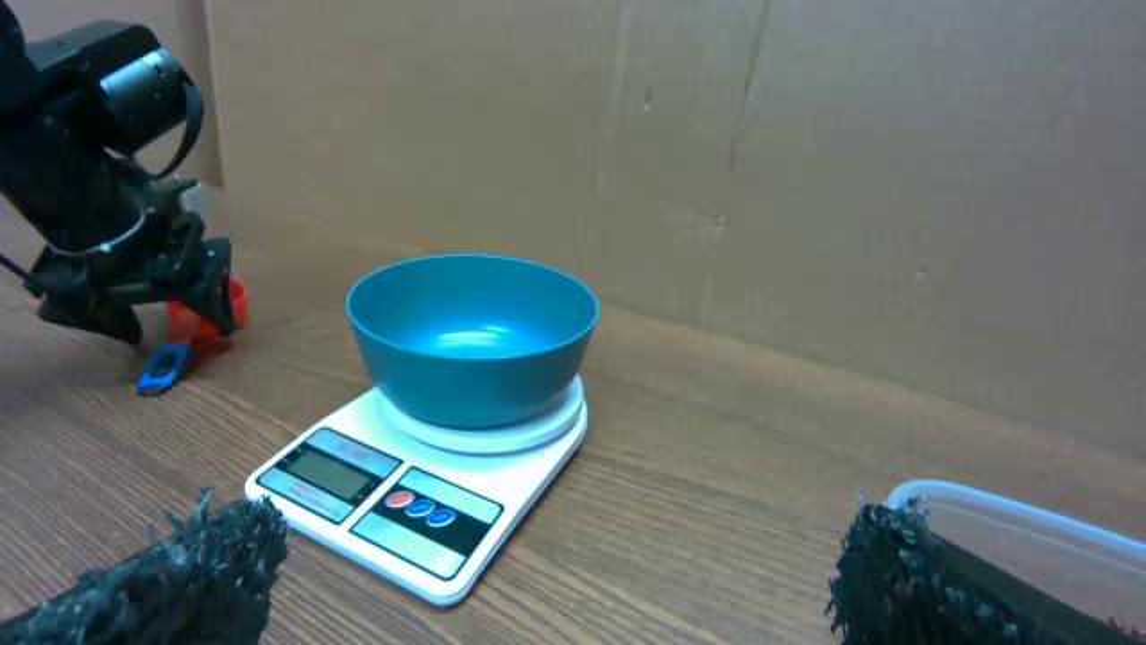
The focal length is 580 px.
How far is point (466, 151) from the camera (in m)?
0.715
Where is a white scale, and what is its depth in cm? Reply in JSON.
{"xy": [412, 493], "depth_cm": 33.7}
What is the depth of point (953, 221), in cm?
50.6
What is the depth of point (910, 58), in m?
0.484
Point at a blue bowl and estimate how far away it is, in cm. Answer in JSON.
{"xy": [475, 323], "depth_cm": 47.2}
